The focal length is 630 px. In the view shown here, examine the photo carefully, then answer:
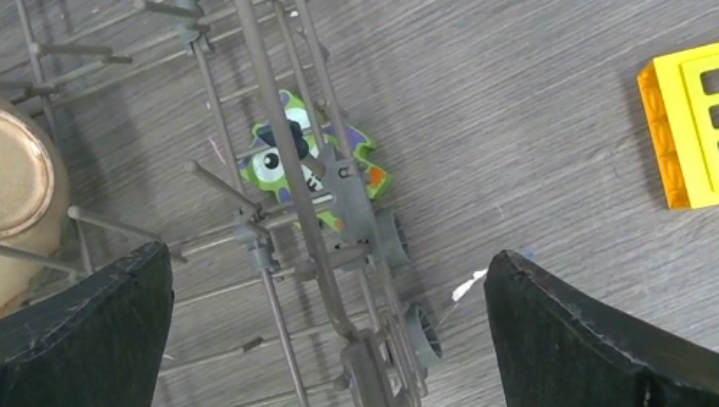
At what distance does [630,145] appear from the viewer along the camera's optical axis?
0.948 ft

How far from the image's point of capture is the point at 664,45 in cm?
28.7

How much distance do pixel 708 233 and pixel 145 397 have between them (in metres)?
0.25

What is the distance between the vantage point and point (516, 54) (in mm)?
300

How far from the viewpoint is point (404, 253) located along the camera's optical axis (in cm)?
30.1

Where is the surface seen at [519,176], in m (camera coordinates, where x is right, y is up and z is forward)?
(0.076, 0.013, 0.299)

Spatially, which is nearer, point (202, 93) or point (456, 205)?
point (456, 205)

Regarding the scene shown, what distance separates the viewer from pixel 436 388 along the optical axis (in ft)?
1.00

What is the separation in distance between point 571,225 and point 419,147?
80 millimetres

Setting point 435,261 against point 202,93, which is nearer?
point 435,261

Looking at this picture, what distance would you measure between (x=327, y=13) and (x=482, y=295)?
0.16 m

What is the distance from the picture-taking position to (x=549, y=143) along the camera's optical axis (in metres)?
0.30

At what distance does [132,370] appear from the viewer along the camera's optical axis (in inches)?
4.76

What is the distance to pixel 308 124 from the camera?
0.30 meters

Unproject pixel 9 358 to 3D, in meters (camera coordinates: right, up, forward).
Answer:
(-0.046, -0.020, 0.080)

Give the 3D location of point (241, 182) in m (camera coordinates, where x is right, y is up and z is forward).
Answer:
(-0.060, 0.011, 0.319)

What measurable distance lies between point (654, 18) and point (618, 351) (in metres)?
0.25

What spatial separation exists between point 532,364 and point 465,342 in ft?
0.62

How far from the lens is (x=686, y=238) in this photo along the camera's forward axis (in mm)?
283

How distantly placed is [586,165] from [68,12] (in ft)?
0.96

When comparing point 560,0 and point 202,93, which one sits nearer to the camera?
point 560,0
